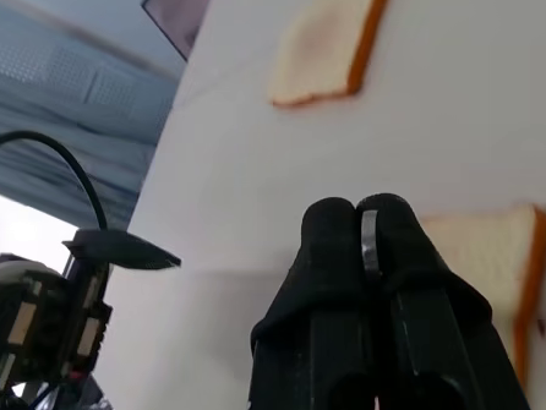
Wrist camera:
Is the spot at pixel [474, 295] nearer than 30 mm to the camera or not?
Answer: nope
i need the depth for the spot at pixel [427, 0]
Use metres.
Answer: Somewhere near 0.290 m.
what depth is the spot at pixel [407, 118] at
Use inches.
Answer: Its depth is about 10.6 in.
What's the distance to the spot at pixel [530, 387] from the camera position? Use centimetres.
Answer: It's about 16.1 cm away.
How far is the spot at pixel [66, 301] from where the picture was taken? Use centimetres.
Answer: It's roughly 27.6 cm from the lens.
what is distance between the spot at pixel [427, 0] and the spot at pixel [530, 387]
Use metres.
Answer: Looks like 0.230 m.
